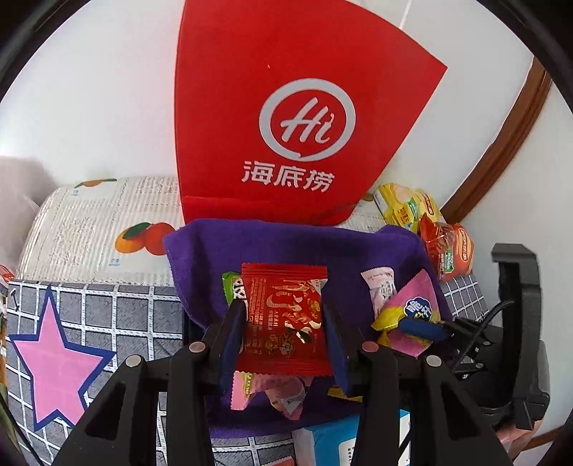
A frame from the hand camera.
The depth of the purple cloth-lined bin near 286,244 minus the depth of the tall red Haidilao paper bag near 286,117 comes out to 9.4 cm.
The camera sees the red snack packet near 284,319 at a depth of 11.0 cm.
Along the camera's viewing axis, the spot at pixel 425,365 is 6.1 cm out.
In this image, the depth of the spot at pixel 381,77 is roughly 12.6 cm.
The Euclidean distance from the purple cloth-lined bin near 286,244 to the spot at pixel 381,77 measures 20.0 cm.
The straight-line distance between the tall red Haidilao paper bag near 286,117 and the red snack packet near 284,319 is 15.2 cm.
